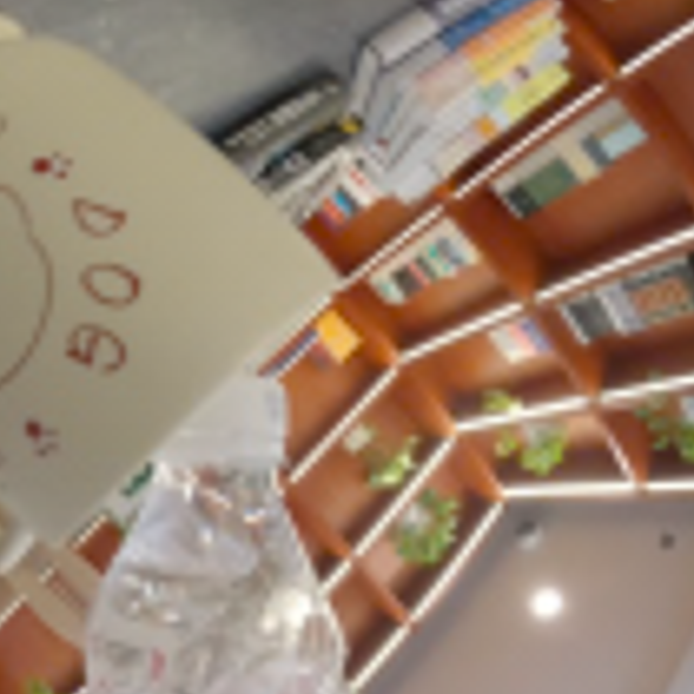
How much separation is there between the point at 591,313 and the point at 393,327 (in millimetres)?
1171

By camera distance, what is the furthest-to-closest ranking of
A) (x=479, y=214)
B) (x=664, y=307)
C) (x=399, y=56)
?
(x=479, y=214) > (x=664, y=307) > (x=399, y=56)

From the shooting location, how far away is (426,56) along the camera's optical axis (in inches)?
15.64

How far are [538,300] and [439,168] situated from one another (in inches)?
58.96

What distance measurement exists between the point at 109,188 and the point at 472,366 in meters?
2.645

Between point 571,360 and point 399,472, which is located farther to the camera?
point 399,472

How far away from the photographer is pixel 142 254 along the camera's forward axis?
0.083 m

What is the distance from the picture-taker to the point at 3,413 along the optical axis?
79 millimetres

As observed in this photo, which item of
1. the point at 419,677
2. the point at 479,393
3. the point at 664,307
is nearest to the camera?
the point at 664,307

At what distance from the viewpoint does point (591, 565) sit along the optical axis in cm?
217.2

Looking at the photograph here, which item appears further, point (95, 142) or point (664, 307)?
point (664, 307)

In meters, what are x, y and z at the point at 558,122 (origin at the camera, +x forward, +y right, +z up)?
(1.422, 0.615, 0.649)

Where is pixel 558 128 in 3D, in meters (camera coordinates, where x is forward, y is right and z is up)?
(1.435, 0.616, 0.633)

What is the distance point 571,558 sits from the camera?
7.509 ft

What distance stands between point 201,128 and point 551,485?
2.493 m

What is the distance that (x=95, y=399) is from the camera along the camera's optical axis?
79 mm

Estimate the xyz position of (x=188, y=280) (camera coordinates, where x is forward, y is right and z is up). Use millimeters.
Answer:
(85, -23, 11)

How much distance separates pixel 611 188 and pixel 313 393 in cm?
159.0

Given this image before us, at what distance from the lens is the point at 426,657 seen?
90.94 inches

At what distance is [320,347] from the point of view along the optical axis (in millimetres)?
2668

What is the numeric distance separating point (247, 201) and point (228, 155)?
24.5 centimetres

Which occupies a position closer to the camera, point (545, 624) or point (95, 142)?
point (95, 142)

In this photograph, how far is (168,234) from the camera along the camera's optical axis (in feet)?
0.285
